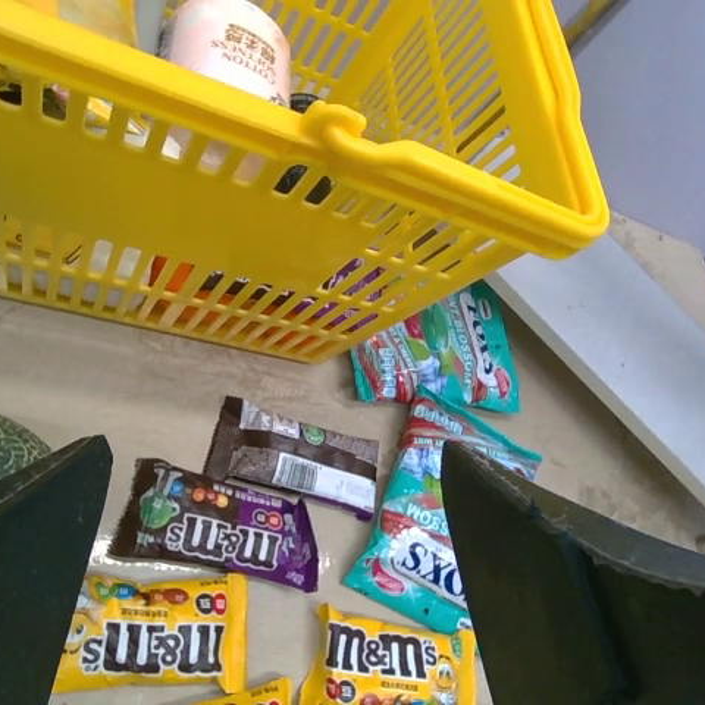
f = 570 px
Suppose the purple packet at (182,517) moved straight down the image without any sideways drift. Would it end up in the right half of the frame? Answer: No
Moving the purple packet at (182,517) the least distance sideways to touch a side border, which border, left or right, would it touch? Answer: Left
